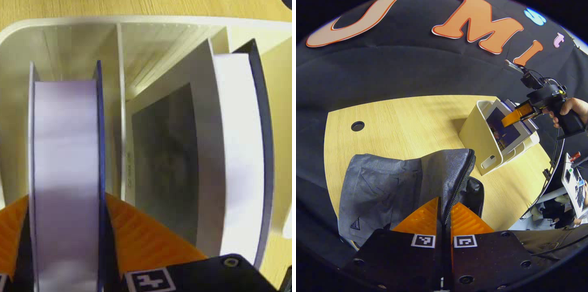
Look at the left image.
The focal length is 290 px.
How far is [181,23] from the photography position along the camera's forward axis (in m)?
0.167

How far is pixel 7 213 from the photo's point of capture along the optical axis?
12.3 cm

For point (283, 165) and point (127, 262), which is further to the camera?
point (283, 165)

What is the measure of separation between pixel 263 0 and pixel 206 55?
1.318 ft

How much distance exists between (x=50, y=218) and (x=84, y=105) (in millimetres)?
64

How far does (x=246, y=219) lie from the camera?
0.131m

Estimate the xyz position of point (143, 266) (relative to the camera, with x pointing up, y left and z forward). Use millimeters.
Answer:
(-51, -3, 96)

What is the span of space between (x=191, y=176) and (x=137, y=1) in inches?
12.22

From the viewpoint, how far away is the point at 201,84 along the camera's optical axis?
0.142 m

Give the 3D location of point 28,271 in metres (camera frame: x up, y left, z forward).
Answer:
(-0.056, 0.038, 0.089)

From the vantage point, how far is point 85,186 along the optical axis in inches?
5.09

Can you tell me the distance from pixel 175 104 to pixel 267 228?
105 mm

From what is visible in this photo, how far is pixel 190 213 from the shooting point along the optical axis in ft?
0.537

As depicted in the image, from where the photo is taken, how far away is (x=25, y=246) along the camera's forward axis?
0.102 m

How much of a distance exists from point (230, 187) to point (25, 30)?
15.2 centimetres

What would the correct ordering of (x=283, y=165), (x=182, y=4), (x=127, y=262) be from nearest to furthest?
(x=127, y=262) → (x=283, y=165) → (x=182, y=4)

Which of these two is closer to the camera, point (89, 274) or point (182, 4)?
point (89, 274)

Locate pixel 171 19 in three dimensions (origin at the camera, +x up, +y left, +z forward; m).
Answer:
(0.089, -0.021, 0.163)

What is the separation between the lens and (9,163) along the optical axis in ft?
0.594

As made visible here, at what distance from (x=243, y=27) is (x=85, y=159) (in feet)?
0.506

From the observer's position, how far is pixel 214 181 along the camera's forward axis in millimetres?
138

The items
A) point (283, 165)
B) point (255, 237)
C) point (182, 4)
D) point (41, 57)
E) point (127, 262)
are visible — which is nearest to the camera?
point (127, 262)
